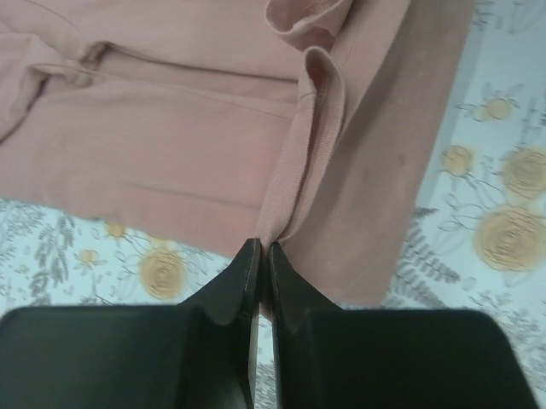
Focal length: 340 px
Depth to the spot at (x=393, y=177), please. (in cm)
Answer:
~18.9cm
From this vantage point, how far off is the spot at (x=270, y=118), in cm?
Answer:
~22.9cm
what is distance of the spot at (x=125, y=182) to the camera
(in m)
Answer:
~0.253m
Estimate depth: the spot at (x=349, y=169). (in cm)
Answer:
~17.5cm
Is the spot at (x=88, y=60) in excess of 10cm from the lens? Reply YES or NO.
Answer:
YES
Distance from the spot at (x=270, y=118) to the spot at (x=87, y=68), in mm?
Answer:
~157mm
